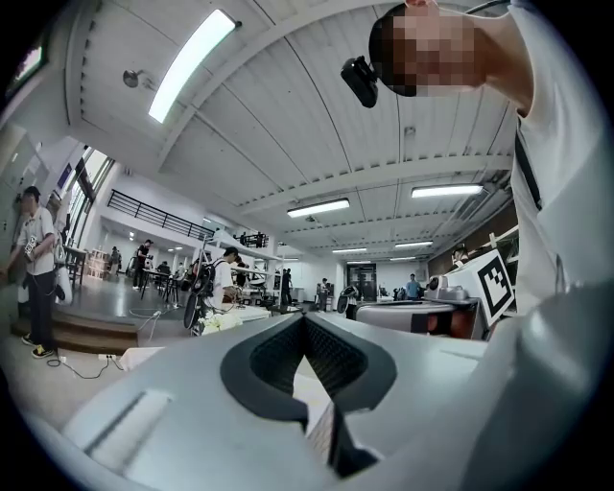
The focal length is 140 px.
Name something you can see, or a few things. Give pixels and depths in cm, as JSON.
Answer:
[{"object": "flowers", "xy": [219, 322], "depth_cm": 41.0}]

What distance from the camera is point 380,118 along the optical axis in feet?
3.927

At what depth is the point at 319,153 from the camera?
180.6 centimetres

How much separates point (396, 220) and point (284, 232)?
10.829 ft

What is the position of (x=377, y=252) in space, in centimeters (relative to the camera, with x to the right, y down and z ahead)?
(264.1, 34.7, 483.7)

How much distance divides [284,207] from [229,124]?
6.807 ft

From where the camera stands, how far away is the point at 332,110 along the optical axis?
3.940 ft

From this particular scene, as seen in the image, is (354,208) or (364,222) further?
(364,222)

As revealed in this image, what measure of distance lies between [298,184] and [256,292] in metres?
2.515

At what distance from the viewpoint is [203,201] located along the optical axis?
102.29 inches

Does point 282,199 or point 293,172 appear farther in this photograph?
point 282,199

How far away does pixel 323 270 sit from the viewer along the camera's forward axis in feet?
15.714

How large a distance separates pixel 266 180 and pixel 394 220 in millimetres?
3207

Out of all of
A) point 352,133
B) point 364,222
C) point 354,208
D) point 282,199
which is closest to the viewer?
point 352,133

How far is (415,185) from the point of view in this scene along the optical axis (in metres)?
2.108

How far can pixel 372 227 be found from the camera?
3903mm

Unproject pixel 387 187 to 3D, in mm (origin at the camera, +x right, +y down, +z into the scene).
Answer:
(1504, -1002, 2306)

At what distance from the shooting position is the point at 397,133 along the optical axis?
1322 mm
